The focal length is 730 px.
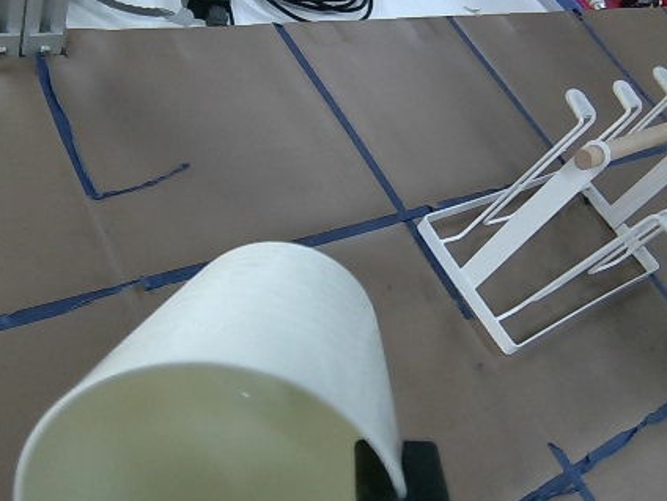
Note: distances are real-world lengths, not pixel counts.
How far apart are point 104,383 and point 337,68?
594 mm

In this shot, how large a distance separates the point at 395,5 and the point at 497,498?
0.669 meters

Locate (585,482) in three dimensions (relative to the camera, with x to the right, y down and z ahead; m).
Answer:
(0.184, 0.169, 0.535)

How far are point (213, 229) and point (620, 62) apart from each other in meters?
0.663

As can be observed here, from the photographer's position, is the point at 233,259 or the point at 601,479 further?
the point at 601,479

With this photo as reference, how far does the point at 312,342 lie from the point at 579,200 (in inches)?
24.87

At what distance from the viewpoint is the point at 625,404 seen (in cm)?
59.5

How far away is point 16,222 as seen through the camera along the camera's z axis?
1.557ft

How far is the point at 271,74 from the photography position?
65.6cm

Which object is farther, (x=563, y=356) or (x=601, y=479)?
(x=563, y=356)

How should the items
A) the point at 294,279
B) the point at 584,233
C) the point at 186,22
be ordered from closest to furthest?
1. the point at 294,279
2. the point at 584,233
3. the point at 186,22

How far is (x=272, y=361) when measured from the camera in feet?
0.476

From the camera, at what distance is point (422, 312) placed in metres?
0.567

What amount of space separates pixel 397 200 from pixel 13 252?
307mm

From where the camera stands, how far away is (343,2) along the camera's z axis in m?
0.892

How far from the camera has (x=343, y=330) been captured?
0.174 m

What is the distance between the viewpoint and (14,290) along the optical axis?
449 mm

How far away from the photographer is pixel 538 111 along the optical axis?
0.798 m

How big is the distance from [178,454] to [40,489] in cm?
4.2

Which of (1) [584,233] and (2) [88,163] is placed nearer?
(2) [88,163]

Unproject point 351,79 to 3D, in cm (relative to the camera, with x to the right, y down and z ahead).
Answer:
(1.7, -16.5, 69.9)

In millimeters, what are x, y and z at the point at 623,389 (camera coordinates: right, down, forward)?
(241, 115, 604)

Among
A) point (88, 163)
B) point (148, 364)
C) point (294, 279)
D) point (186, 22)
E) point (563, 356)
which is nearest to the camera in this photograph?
point (148, 364)
